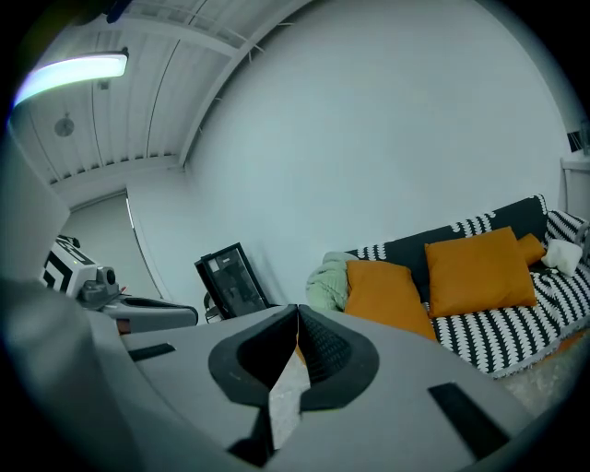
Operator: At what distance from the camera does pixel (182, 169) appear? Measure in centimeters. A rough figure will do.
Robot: Its depth is about 198 cm.
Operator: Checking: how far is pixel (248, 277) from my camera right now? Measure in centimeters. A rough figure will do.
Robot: 132 cm, roughly.
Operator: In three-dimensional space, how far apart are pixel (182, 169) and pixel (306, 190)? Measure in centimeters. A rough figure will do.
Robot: roughly 252 cm
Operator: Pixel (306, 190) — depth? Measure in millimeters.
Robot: Somewhere near 1045 mm.
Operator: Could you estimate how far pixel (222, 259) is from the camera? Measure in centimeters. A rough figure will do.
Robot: Estimated at 123 cm.
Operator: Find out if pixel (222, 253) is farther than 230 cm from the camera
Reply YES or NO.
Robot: NO
